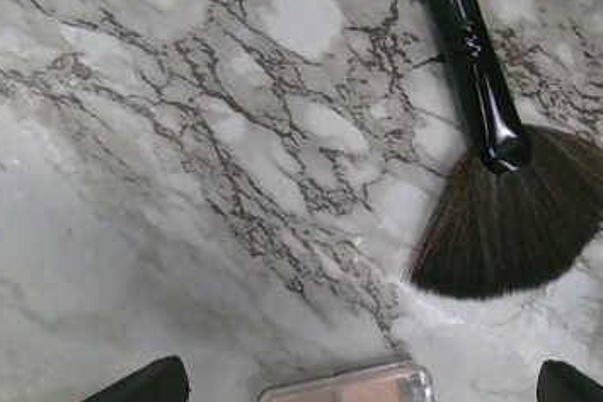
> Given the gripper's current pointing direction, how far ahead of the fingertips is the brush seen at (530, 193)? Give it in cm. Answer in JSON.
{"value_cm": 7.4}
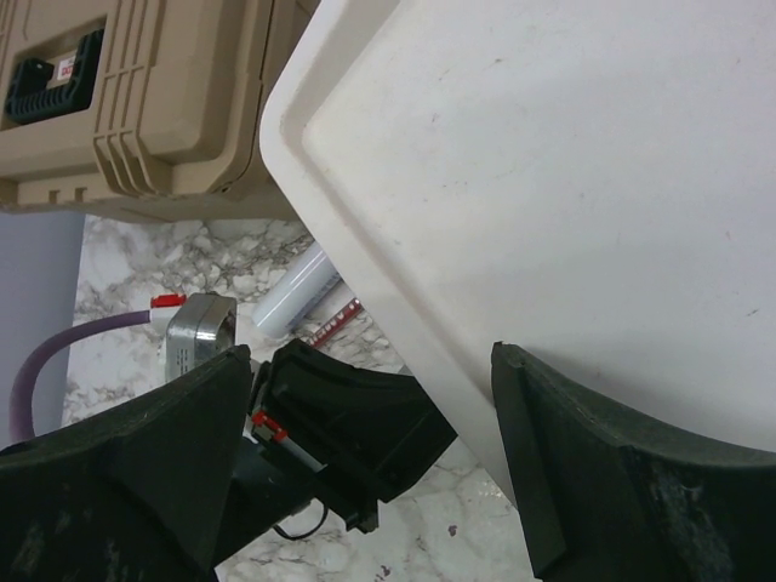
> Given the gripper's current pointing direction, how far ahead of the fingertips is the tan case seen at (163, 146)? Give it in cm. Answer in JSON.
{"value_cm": 20.2}
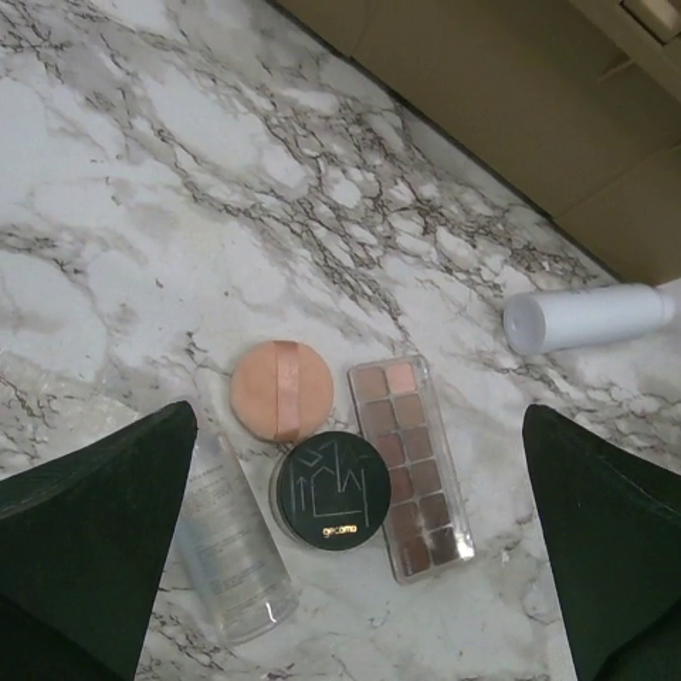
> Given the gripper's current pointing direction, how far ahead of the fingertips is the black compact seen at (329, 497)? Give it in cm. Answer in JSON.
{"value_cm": 4.6}
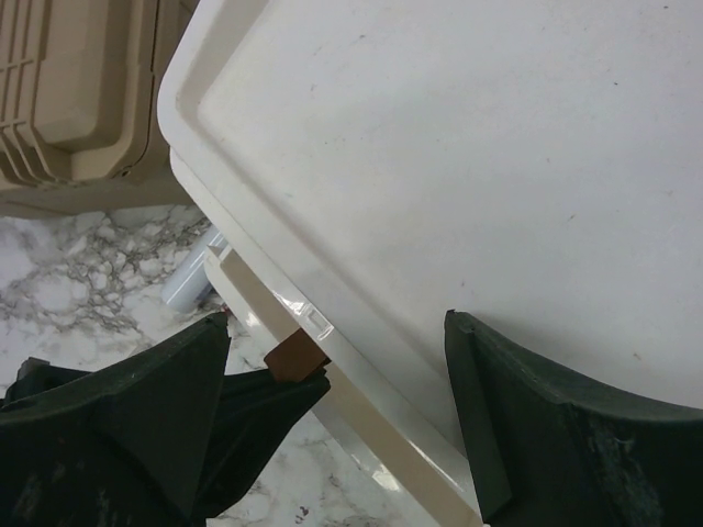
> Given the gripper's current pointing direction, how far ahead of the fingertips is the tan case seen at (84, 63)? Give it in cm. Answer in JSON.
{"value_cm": 21.9}
